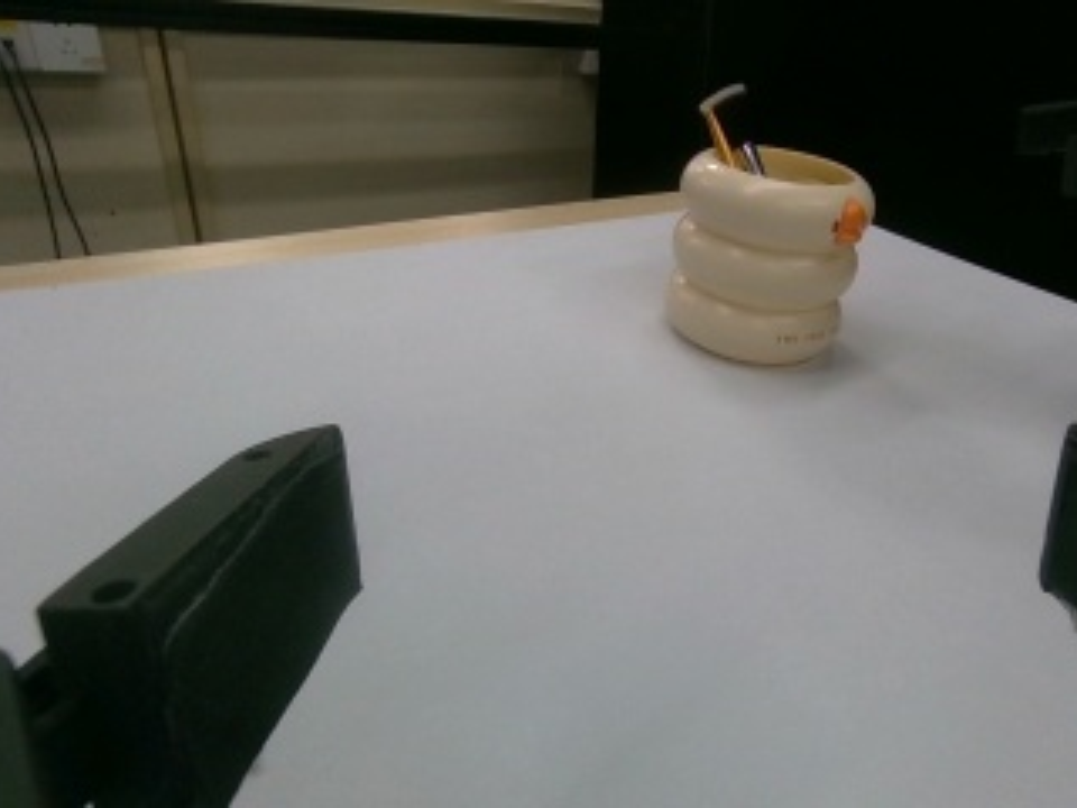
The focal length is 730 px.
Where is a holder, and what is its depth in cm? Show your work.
Pixel: (772, 254)
Opposite edges: (674, 233), (853, 278)
Span in pixels = √((853 - 674)² + (278 - 233)²) = 185 px
Actual span ≈ 9.8 cm
Depth = focal length × actual span / span in pixels = 730 × 9.8 / 185 = 38.7 cm
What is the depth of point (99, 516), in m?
0.24
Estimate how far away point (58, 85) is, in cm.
115.5
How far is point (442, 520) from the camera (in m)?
0.27
